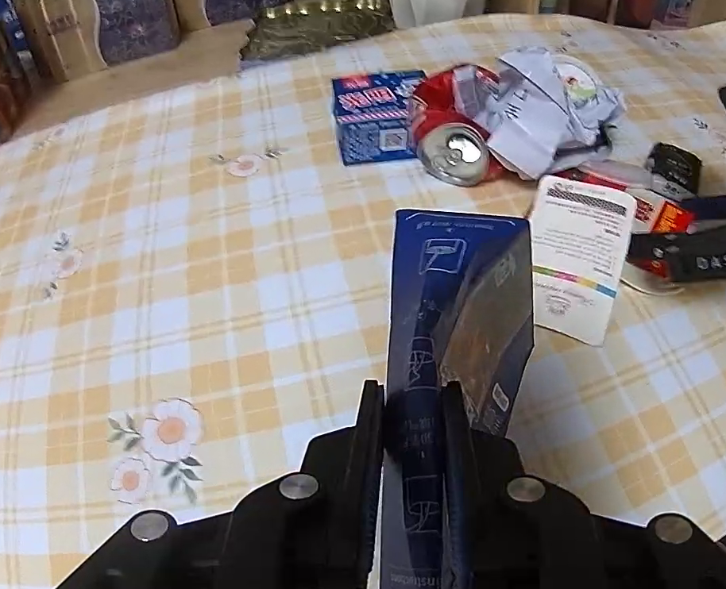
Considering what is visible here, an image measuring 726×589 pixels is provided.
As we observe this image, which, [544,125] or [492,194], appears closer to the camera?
[544,125]

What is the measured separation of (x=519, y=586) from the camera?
61mm

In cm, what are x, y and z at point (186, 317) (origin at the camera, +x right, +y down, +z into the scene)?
(-11.5, 1.5, 30.3)

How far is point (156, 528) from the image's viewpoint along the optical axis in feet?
0.217

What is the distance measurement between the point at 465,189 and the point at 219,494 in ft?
0.890

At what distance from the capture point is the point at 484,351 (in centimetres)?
13.7

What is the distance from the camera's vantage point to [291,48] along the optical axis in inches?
22.82

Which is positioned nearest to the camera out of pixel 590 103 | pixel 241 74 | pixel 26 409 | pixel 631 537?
pixel 631 537

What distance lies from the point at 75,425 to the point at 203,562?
0.249 meters

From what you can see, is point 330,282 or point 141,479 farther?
point 330,282

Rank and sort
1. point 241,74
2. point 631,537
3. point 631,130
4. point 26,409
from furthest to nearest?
1. point 241,74
2. point 631,130
3. point 26,409
4. point 631,537

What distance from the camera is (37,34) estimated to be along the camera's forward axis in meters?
0.550

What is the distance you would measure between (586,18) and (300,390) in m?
0.638

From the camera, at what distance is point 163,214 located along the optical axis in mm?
362

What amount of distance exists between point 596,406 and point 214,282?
9.86 inches

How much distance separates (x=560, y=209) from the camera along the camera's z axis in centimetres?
30.7

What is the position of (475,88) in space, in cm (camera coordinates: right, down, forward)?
(8.2, -15.3, 33.4)

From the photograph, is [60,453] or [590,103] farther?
[590,103]

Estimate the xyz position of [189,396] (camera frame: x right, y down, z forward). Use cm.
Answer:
(-10.2, 6.0, 26.9)

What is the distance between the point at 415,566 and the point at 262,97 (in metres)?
0.459

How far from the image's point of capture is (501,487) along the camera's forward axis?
0.075 meters

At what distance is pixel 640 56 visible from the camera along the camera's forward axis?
1.659 ft

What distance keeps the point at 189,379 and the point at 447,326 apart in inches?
8.04
